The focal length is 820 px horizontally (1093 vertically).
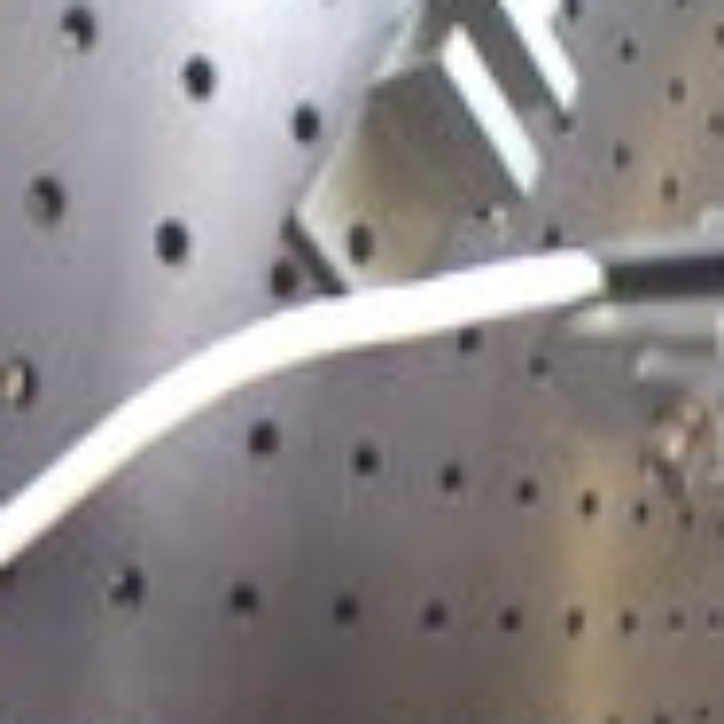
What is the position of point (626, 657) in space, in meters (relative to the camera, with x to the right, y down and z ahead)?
(0.077, 0.065, 0.225)

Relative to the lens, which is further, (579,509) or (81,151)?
(579,509)

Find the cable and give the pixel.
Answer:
(229, 369)

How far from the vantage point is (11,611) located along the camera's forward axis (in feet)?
0.433

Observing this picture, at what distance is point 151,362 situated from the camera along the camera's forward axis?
0.478 ft

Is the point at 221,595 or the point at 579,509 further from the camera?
the point at 579,509

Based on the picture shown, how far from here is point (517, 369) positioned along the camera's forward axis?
0.645ft

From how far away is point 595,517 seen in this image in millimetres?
214

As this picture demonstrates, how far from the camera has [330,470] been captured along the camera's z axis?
168 mm

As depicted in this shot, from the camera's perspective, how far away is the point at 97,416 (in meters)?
0.140

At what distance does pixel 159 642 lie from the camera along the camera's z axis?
0.148m

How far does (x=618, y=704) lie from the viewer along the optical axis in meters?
0.224

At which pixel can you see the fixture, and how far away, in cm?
(463, 81), 14.8 cm

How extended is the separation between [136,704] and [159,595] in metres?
0.016

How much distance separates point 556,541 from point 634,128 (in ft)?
0.297

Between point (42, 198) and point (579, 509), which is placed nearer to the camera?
point (42, 198)

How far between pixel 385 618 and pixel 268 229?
0.224 ft

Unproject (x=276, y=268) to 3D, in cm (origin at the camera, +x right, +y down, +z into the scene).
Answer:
(-1.8, -1.5, 17.6)

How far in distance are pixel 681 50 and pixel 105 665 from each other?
8.16 inches
